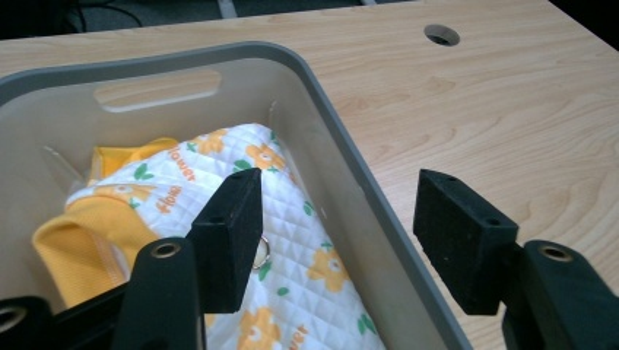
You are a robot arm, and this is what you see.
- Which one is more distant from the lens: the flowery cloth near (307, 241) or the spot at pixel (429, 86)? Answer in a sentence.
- Comparing how far the flowery cloth near (307, 241) and the spot at pixel (429, 86) are from the camera, the farther is the spot at pixel (429, 86).
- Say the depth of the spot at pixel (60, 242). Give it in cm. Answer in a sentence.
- From the lens, the spot at pixel (60, 242) is about 17.1 cm away.
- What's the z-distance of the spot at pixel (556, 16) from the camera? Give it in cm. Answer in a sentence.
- The photo places the spot at pixel (556, 16) at a depth of 48.7 cm.
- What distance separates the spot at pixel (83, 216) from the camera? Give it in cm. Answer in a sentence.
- Measured from the camera, the spot at pixel (83, 216) is 16.7 cm away.
